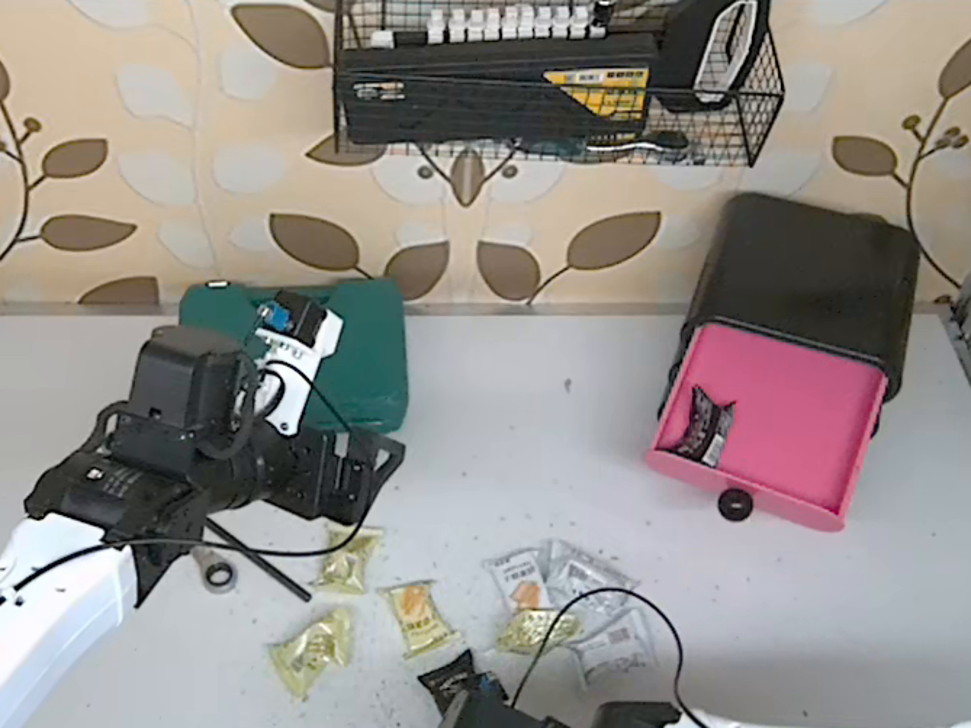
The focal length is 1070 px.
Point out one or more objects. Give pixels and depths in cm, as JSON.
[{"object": "black tool box in basket", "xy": [466, 76], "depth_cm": 83.4}, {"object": "white cookie packet orange print", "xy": [521, 575], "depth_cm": 99.3}]
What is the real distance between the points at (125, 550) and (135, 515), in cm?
2.6
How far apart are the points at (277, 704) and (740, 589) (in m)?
0.441
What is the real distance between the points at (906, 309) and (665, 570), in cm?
33.2
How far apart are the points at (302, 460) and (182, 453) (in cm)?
11.7
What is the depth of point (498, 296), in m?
1.261
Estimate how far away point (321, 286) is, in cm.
121.2
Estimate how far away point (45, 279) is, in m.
1.236
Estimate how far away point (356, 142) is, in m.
0.902
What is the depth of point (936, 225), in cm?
117.3
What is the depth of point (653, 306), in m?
1.242
